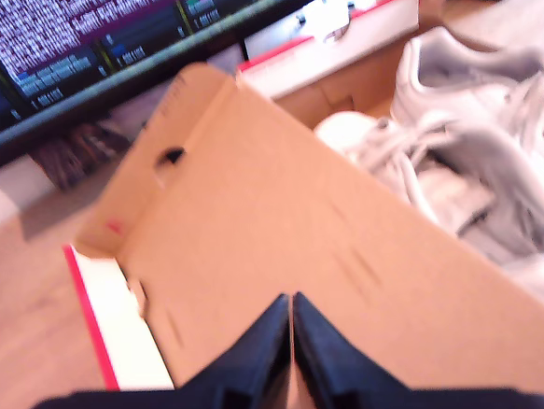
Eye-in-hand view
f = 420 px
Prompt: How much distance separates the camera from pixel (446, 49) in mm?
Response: 381

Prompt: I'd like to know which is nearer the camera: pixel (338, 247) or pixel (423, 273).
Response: pixel (423, 273)

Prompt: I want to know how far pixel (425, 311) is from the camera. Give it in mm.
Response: 193

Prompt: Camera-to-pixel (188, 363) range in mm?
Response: 292

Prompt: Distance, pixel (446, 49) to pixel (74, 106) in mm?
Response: 337

